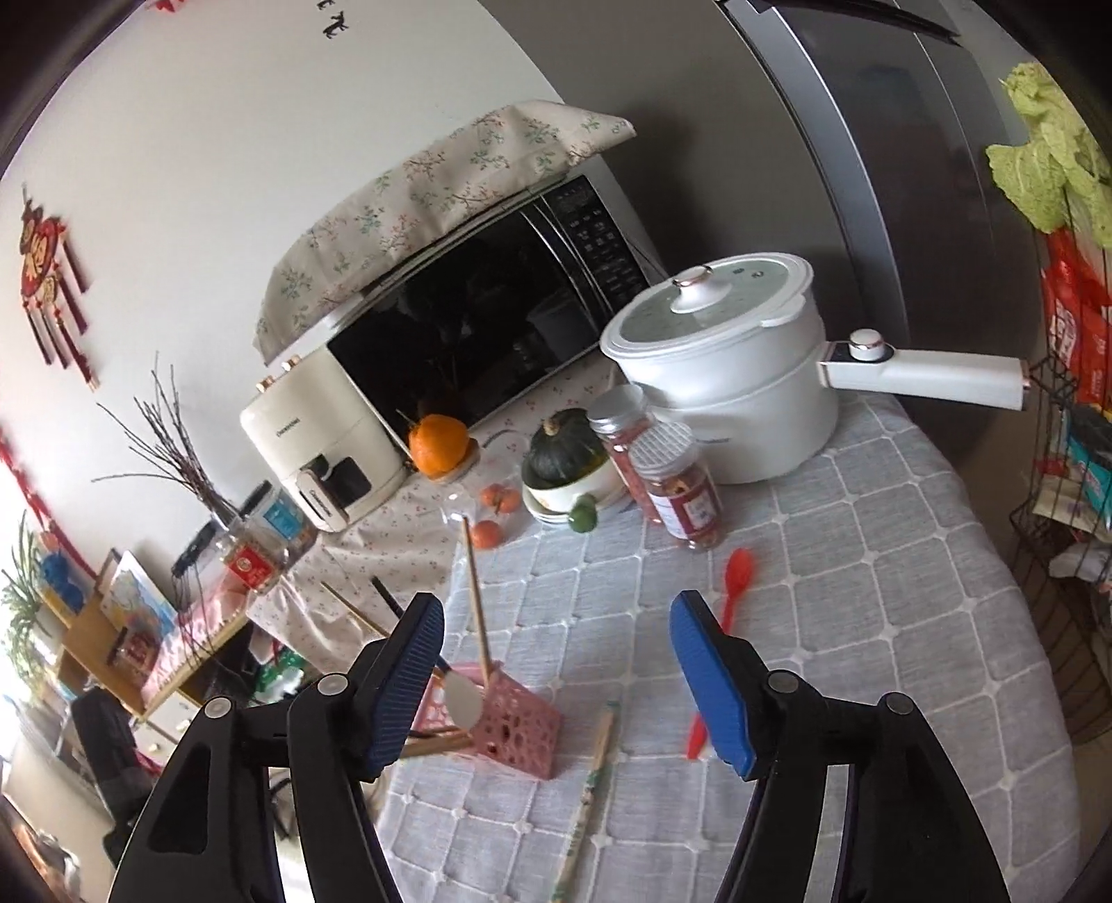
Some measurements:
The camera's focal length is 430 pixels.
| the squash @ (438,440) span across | 7.8 cm. |
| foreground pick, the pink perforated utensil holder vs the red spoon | The pink perforated utensil holder. |
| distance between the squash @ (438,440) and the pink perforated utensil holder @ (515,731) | 34.1 cm. |
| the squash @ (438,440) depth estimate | 49.9 cm. |
